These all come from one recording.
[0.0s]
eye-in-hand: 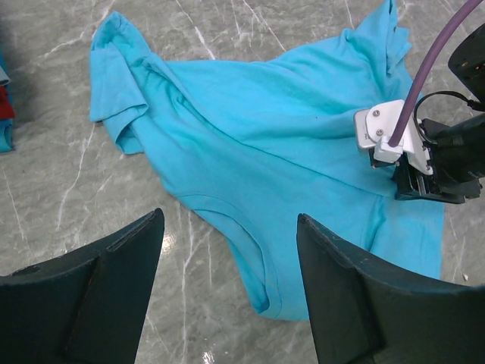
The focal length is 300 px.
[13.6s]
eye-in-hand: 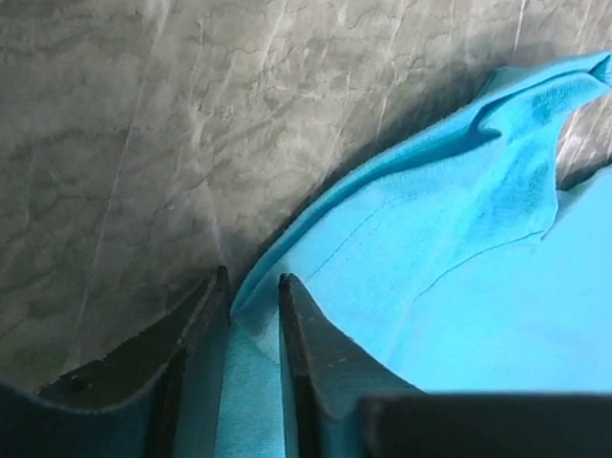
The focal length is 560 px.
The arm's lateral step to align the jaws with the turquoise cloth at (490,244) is 9 centimetres to the right.
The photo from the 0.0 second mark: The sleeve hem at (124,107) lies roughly 26 centimetres from the fingertips.
